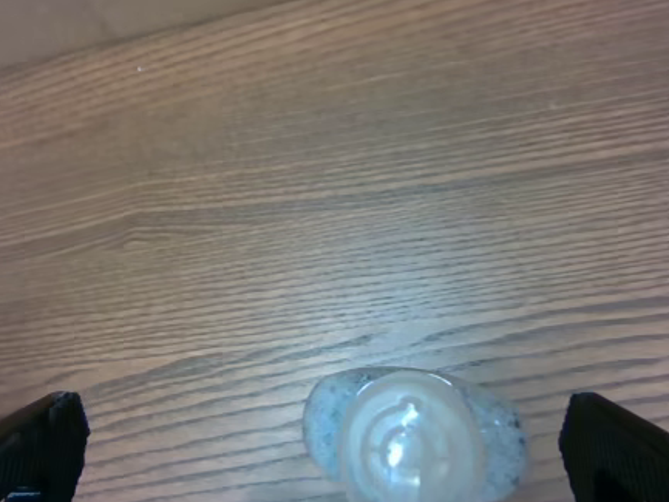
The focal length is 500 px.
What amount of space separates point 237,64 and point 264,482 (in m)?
0.28

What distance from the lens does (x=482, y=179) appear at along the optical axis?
30.9cm

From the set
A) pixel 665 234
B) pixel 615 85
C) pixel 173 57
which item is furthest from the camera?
pixel 173 57

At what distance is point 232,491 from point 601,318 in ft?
0.74

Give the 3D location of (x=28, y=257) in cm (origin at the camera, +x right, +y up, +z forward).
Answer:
(-21.7, -0.4, 34.6)

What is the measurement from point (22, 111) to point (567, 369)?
427 mm

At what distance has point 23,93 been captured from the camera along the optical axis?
390 mm

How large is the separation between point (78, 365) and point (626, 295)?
0.33 m

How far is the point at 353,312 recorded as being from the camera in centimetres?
29.9

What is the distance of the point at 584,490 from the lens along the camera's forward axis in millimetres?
90

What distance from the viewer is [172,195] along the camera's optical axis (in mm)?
341

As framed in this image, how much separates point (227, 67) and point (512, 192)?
0.22 meters

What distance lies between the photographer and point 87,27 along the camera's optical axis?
0.36 m

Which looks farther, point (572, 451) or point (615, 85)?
point (615, 85)

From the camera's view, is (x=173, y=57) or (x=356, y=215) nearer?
(x=356, y=215)

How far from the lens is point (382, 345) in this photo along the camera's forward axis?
291 mm

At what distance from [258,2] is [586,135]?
245 mm

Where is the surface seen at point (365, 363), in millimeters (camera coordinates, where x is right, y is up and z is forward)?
(17, -64, 289)

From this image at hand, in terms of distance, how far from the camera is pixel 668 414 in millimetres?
259

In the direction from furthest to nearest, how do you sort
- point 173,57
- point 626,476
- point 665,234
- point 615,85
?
point 173,57
point 615,85
point 665,234
point 626,476

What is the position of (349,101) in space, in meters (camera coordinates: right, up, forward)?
(0.010, 0.102, 0.340)

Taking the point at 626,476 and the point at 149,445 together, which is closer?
the point at 626,476

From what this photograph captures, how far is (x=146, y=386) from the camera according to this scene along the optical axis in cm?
30.6
